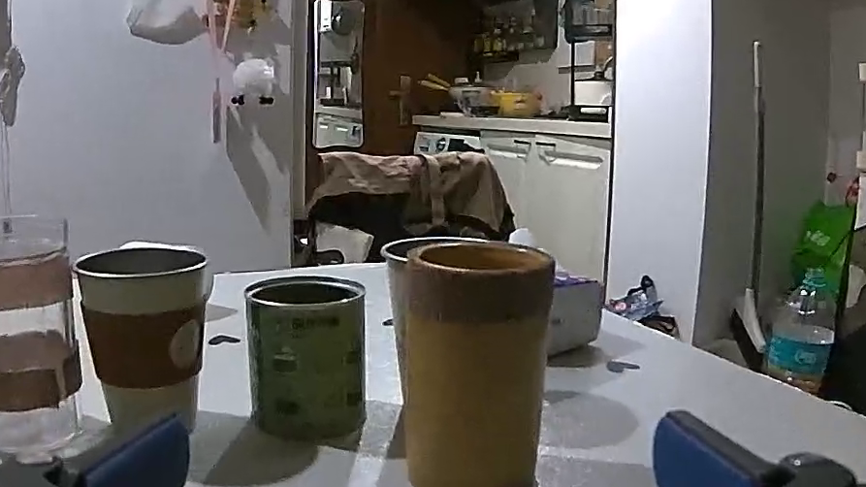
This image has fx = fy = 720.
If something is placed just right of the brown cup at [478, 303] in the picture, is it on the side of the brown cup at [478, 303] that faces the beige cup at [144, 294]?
no
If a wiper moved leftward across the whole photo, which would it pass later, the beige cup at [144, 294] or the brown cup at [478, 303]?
the beige cup
